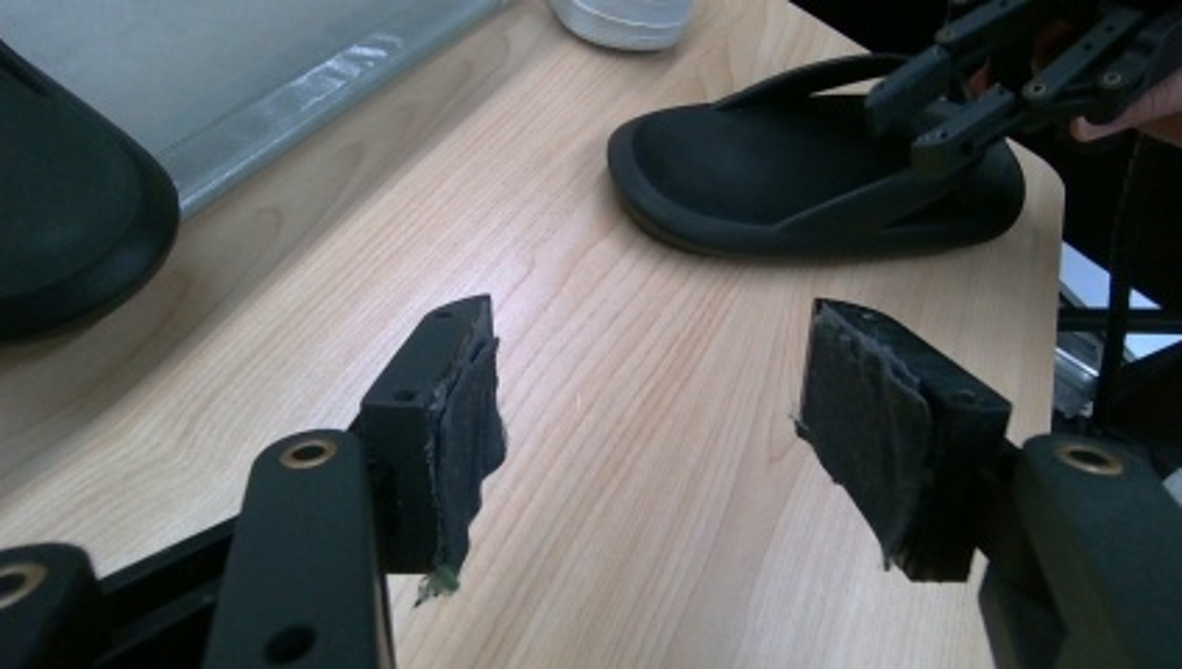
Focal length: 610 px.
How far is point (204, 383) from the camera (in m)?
0.199
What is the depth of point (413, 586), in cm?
18.6
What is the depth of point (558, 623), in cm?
19.3
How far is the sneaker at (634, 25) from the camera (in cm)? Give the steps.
True size: about 6.9 cm
Opposite edges: (564, 25), (684, 25)
Size in the image = 684 - 564 = 120 px
Depth = focal length * true size / size in the image = 610 * 6.9 / 120 = 35.1 cm
